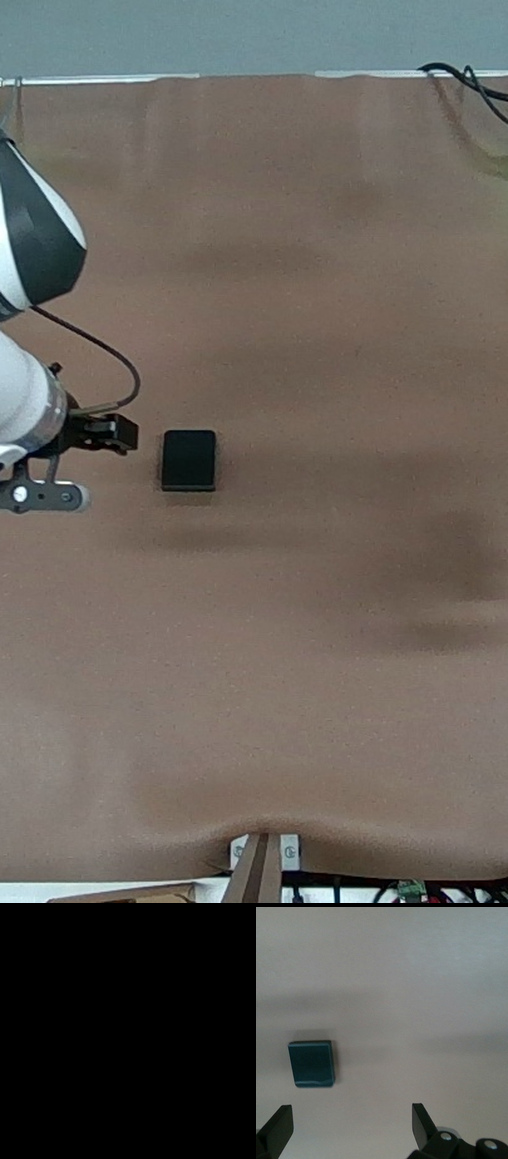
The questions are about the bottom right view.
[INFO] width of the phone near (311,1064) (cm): 7
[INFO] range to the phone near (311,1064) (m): 0.34
